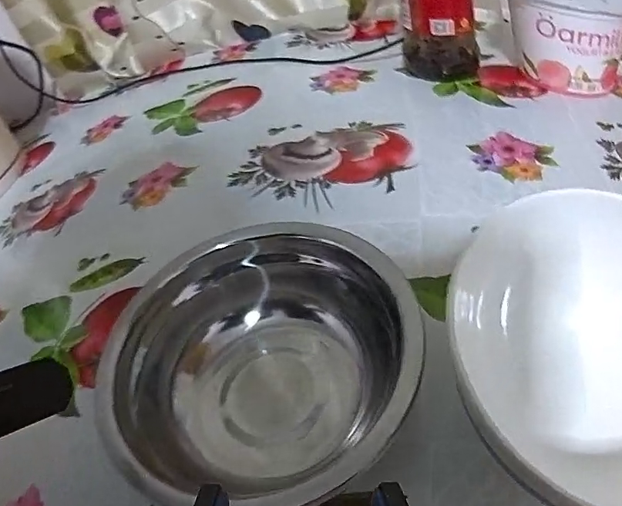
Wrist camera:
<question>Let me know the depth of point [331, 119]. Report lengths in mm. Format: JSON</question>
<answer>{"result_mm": 349}</answer>
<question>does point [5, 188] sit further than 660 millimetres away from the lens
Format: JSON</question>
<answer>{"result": false}</answer>
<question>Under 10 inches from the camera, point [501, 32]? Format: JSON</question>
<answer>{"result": false}</answer>
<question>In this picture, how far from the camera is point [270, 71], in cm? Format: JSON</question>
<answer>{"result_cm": 44.4}</answer>
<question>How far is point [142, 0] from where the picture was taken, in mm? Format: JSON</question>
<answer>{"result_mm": 446}</answer>
